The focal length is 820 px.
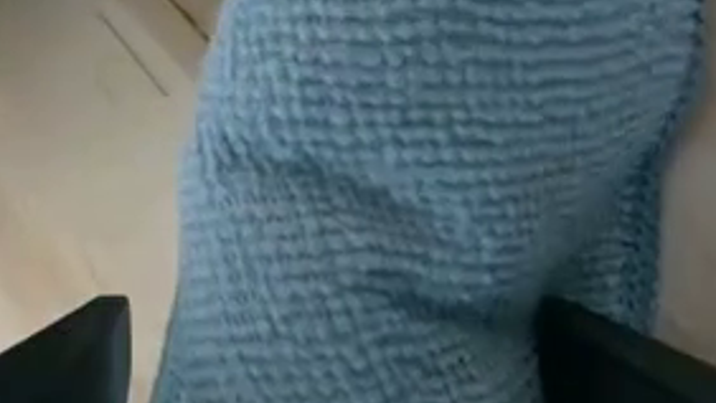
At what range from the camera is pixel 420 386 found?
0.093 metres

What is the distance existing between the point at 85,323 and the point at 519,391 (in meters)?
0.051

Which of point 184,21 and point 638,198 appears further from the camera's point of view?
point 184,21

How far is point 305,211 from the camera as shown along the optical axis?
9.2 cm

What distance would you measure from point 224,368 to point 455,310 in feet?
0.089

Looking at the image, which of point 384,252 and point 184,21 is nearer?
point 384,252

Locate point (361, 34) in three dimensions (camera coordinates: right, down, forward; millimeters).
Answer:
(0, -19, 93)

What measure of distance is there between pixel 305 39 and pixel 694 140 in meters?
0.048

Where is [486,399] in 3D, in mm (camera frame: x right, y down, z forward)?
(14, 22, 96)

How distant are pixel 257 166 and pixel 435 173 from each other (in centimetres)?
2.0

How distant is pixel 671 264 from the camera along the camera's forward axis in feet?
0.337

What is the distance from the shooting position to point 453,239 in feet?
0.311

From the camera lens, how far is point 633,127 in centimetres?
10.2

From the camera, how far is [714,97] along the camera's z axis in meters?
0.102

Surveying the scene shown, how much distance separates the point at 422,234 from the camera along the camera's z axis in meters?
0.094

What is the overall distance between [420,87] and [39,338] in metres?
0.051

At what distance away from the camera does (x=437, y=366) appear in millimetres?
94

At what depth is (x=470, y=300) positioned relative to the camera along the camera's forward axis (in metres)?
0.097

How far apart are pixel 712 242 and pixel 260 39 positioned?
5.8cm

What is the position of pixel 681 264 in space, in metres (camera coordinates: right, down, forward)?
(0.038, 0.007, 0.102)

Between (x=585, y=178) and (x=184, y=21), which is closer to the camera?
(x=585, y=178)
